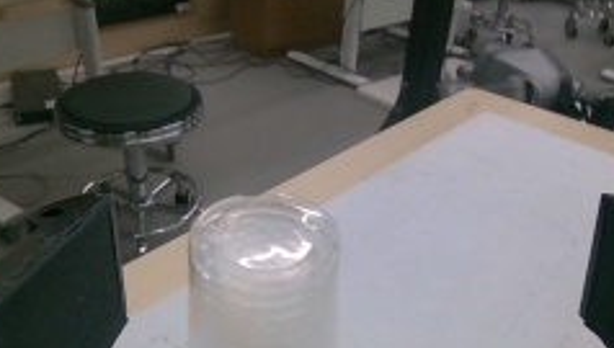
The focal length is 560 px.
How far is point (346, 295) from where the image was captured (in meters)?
0.430

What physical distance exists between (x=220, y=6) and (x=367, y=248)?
264.0cm

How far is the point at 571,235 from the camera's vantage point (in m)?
0.515

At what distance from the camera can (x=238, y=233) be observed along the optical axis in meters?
0.178

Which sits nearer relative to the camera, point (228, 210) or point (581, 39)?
point (228, 210)

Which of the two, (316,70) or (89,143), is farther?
(316,70)

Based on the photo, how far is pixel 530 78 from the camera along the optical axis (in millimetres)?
2027

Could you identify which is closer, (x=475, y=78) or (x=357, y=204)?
(x=357, y=204)

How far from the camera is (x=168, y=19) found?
8.981 ft

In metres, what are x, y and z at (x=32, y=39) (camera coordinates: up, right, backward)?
(0.412, -0.848, -1.747)

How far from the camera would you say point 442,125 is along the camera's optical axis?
75.1 centimetres

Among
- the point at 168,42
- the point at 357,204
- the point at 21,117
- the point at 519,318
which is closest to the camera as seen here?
the point at 519,318

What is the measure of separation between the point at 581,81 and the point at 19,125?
246.3 centimetres

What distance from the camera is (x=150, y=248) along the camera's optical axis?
4.619 feet

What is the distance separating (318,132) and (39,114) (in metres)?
1.041

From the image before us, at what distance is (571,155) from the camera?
0.655m

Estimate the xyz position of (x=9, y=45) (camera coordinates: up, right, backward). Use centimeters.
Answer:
(38.6, -89.6, -169.9)

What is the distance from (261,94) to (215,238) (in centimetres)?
223.7

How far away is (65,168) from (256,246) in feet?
5.951

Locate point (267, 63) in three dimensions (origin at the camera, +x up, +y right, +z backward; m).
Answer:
(0.516, -0.188, -2.669)

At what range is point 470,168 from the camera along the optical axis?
2.022 feet

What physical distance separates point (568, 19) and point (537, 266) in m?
3.432

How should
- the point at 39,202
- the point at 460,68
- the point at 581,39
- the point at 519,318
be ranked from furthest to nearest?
the point at 581,39 > the point at 460,68 > the point at 39,202 > the point at 519,318
